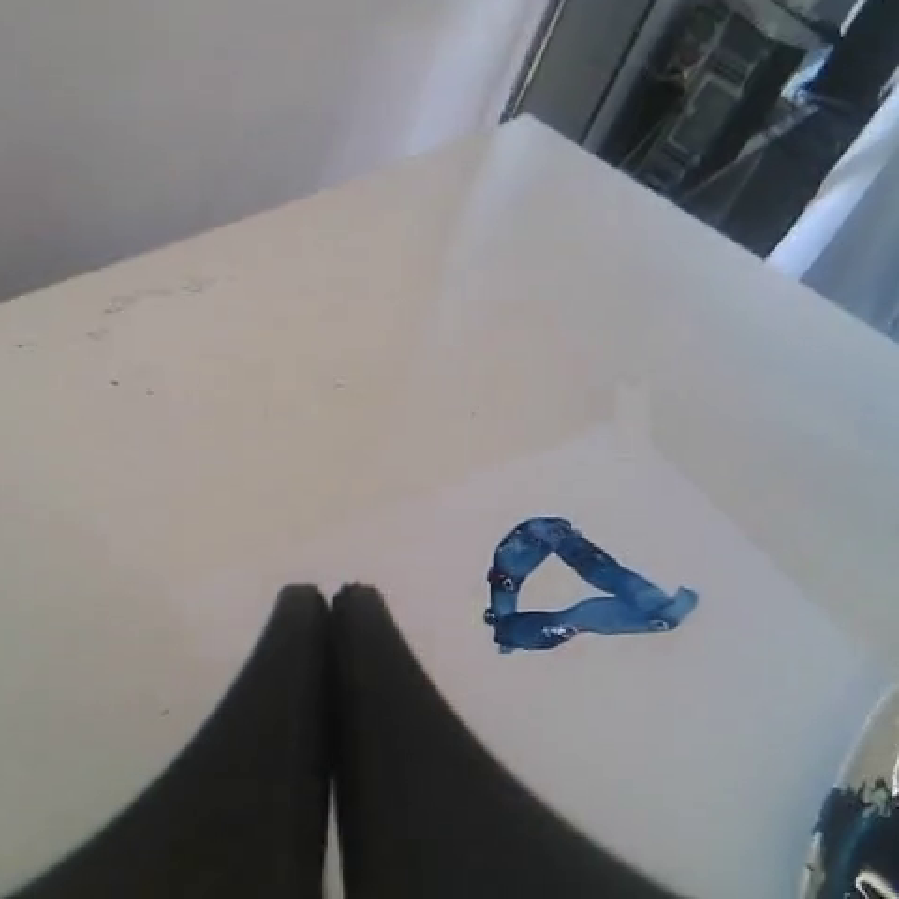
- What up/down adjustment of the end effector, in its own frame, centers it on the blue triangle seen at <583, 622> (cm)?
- Down: 15.5 centimetres.
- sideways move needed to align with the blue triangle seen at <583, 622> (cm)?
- Right: 11.4 centimetres.
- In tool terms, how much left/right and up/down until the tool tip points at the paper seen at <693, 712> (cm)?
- Right: 15.4 centimetres, down: 18.0 centimetres.
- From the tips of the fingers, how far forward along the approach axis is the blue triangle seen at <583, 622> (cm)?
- 24.2 centimetres.
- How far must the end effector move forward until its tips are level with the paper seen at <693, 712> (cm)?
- 21.4 centimetres.
